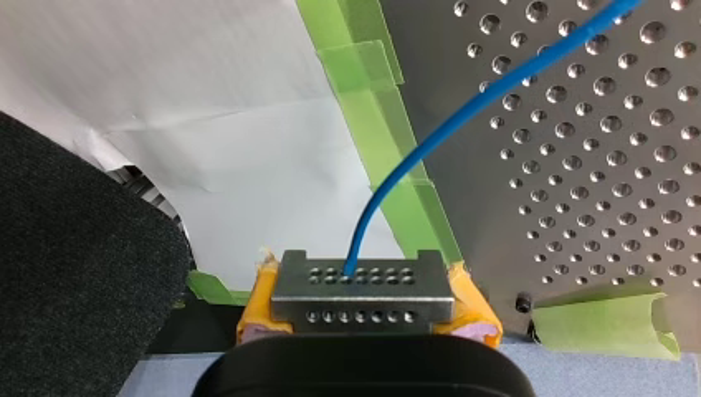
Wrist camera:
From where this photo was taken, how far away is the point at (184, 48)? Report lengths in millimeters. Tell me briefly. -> 316 millimeters, roughly.
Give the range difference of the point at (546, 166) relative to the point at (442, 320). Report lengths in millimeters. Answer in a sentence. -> The gap is 144 millimeters.
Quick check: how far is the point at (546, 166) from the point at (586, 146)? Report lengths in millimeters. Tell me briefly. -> ~22 millimeters
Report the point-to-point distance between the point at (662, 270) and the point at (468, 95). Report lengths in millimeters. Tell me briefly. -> Somewhere around 149 millimeters.
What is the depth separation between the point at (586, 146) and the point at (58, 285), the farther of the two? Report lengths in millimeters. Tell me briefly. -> Just about 185 millimeters.
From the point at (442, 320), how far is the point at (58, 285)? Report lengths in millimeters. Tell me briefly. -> Best guess: 417 millimeters.
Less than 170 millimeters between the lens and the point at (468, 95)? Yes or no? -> No
